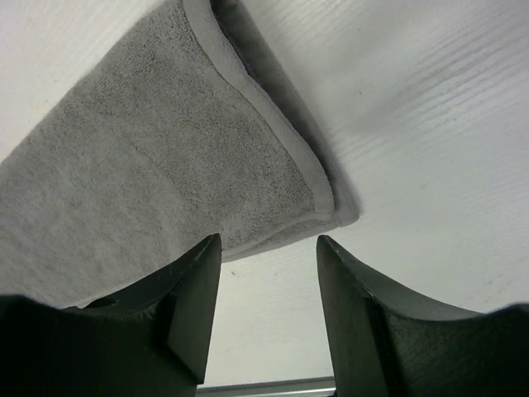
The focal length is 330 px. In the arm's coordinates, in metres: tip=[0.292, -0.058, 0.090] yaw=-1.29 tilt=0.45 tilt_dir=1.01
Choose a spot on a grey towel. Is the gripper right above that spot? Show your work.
Grey towel: at (166, 150)
Spot straight below the gripper: (306, 170)
Error right in the picture ≈ -0.105 m
Error up in the picture ≈ 0.002 m
Picture right, in the arm's axes = (cos(yaw), sin(yaw)) = (cos(-1.29), sin(-1.29)) = (0.277, -0.961)
Picture up, in the arm's axes = (-sin(yaw), cos(yaw)) = (0.961, 0.277)
Move = error right * picture right + error up * picture up = -0.105 * (0.277, -0.961) + 0.002 * (0.961, 0.277) = (-0.027, 0.101) m
Goal = tip + move = (0.292, -0.058) + (-0.027, 0.101) = (0.265, 0.043) m
Distance to move = sqrt((-0.027)^2 + 0.101^2) = 0.105 m
Lined up (within 0.02 m)? 0.105 >= 0.02, so no
